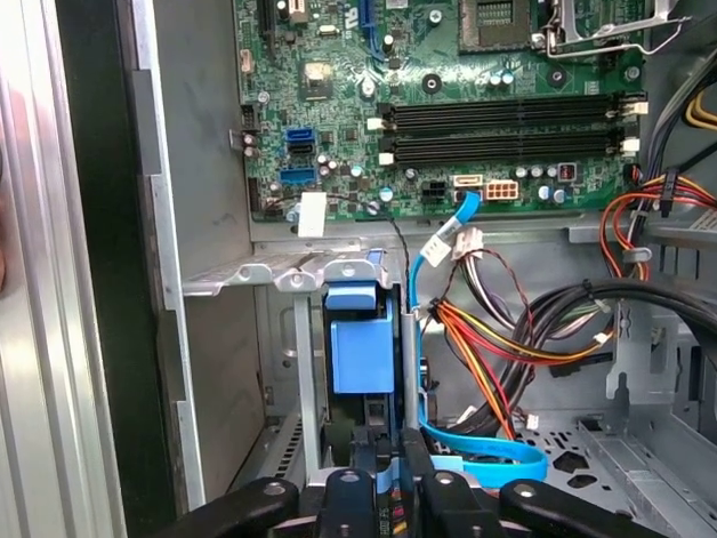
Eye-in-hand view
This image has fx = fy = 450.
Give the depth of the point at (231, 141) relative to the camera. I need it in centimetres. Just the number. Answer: 27
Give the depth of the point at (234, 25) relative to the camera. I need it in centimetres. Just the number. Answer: 28
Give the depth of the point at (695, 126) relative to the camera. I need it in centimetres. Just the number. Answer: 24
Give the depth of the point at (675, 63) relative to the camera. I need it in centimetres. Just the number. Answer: 27
